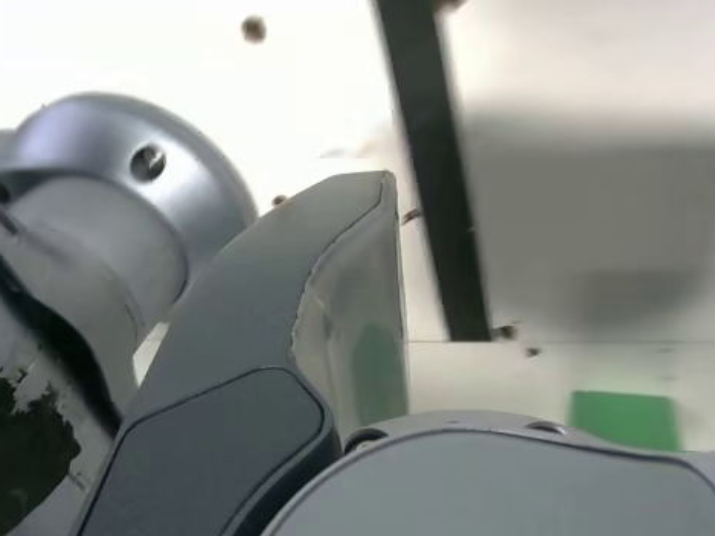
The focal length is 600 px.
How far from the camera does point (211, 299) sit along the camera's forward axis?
8.9cm

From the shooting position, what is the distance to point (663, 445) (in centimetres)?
23.0

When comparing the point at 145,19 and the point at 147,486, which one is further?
the point at 145,19

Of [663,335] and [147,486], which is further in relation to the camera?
[663,335]

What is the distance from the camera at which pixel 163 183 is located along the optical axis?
0.714ft

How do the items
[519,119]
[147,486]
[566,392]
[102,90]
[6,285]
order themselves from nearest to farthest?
[147,486] → [6,285] → [519,119] → [102,90] → [566,392]

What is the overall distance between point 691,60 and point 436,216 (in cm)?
9.6

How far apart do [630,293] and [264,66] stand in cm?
15.5

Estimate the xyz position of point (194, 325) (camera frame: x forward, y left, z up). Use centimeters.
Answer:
(8.5, 2.3, -0.8)

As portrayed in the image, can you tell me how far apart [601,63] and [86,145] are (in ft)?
0.575

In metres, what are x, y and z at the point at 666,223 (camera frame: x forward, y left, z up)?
(0.196, -0.105, 0.015)

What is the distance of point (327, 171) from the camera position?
216mm

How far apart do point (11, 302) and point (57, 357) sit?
22 mm

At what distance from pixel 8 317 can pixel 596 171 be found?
178 mm

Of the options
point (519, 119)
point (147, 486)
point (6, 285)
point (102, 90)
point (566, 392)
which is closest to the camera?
point (147, 486)

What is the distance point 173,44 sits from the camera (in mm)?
200

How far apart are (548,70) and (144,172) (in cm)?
14.3

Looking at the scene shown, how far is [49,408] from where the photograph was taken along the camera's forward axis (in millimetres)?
171

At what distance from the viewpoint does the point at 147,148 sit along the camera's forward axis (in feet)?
0.699

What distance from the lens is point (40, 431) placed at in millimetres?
168

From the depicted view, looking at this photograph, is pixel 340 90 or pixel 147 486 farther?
pixel 340 90

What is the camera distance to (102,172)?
0.707 ft

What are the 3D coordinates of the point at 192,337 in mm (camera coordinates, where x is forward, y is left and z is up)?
(83, 22, -9)
